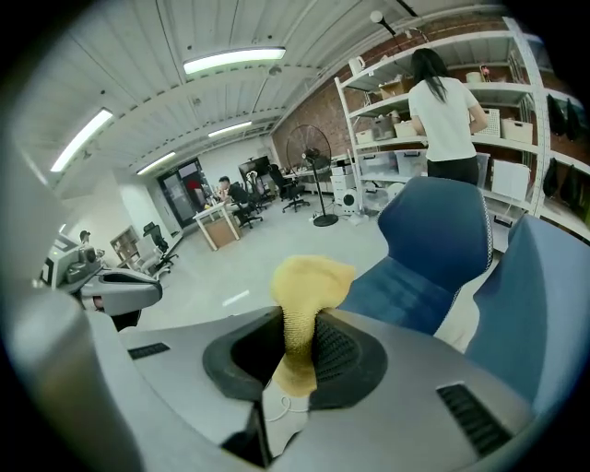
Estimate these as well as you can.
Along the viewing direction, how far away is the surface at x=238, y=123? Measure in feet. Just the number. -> 9.8
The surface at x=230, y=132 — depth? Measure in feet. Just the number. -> 11.7
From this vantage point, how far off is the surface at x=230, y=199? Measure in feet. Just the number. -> 9.3
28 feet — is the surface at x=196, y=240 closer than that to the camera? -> Yep.
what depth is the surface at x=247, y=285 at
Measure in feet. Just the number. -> 4.8
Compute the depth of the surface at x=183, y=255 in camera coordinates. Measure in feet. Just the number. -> 9.6
